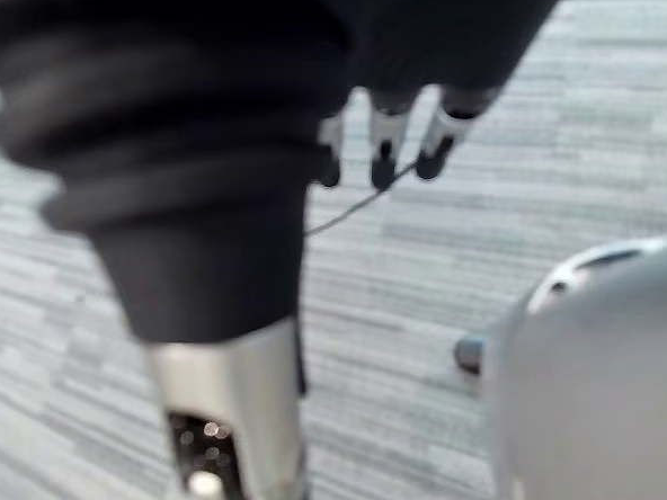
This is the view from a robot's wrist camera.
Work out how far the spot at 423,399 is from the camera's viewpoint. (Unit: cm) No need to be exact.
57 centimeters
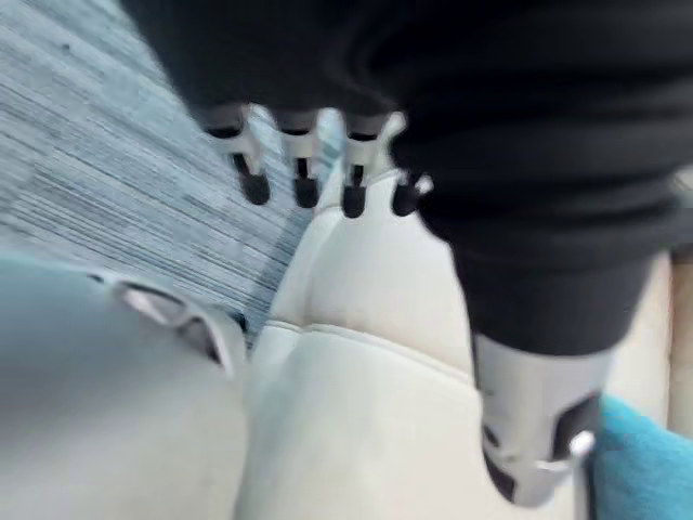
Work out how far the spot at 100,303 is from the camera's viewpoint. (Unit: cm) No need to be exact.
12 centimeters
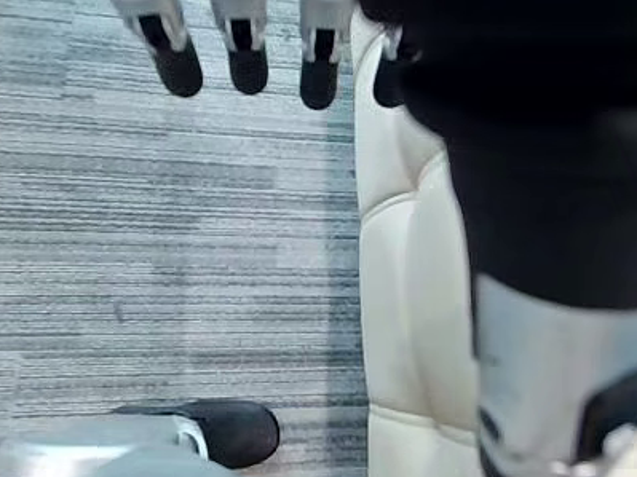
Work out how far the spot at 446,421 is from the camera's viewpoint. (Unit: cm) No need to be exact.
30 centimeters
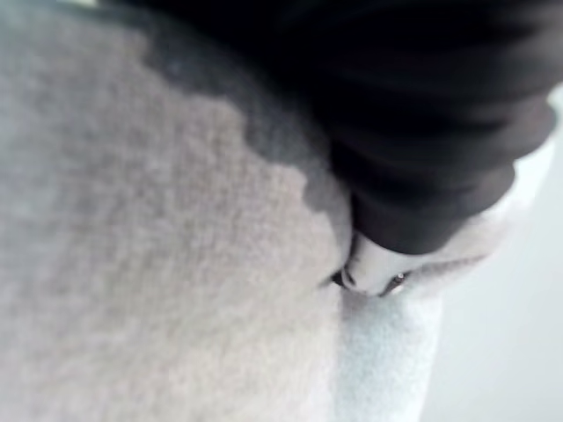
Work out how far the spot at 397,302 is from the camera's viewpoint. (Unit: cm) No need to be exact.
11 centimeters
